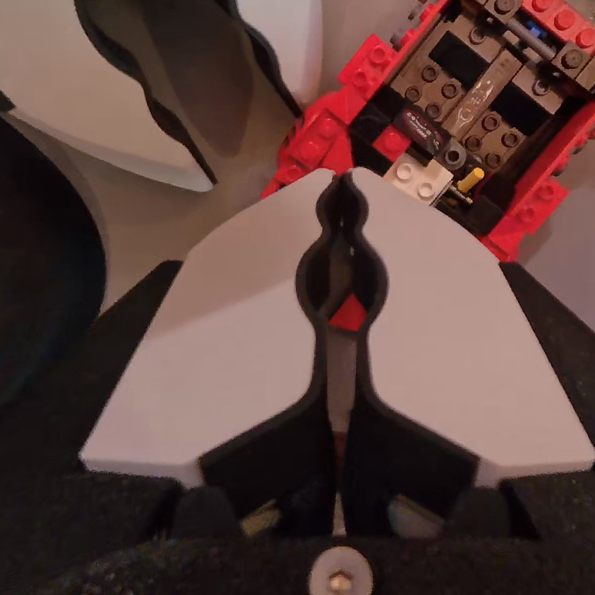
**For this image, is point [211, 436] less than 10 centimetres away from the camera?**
yes

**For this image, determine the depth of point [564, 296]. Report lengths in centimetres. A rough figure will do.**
17 centimetres

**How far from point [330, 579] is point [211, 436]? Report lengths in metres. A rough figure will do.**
0.02 metres

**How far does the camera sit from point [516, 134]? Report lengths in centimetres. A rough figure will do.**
15 centimetres

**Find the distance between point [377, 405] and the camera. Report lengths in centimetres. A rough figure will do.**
7 centimetres

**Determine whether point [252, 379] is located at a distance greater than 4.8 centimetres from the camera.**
yes

